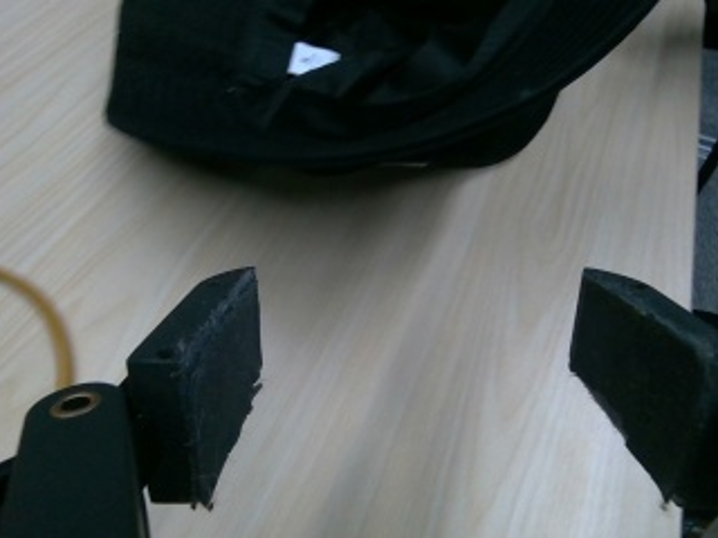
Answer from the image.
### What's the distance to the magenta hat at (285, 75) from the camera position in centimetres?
no magenta hat in this image

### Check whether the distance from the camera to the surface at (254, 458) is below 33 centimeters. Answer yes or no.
yes

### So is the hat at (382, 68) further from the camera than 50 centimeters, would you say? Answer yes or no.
no

